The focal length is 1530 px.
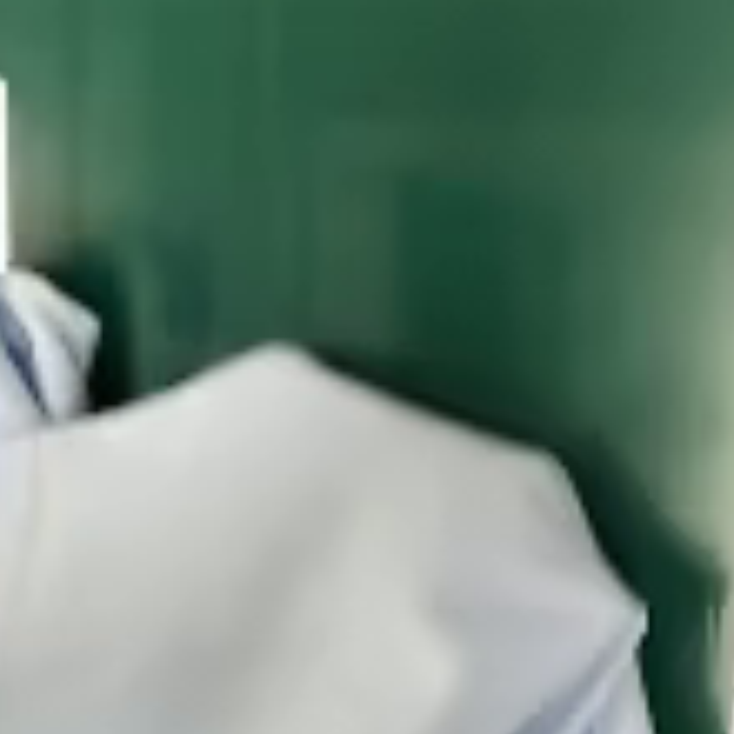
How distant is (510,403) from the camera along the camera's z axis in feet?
1.144

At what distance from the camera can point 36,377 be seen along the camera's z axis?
0.386 m

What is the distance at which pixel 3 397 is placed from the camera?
381 millimetres

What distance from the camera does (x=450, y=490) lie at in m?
0.323

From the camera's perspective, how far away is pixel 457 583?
31.4 cm

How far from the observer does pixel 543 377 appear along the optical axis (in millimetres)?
344
